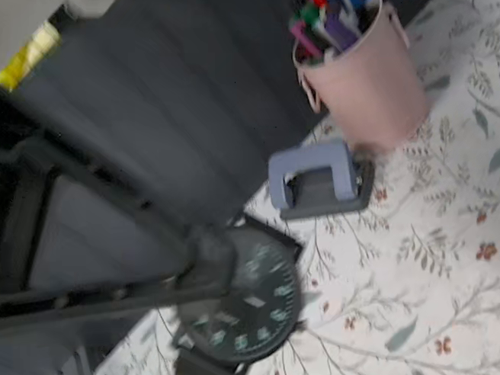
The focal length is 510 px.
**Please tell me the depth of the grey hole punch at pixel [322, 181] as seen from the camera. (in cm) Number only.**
53.6

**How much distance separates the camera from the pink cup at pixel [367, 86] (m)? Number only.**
0.469

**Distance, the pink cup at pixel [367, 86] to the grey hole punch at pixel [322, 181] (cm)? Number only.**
10.6

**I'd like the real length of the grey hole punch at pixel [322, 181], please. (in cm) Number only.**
11.2

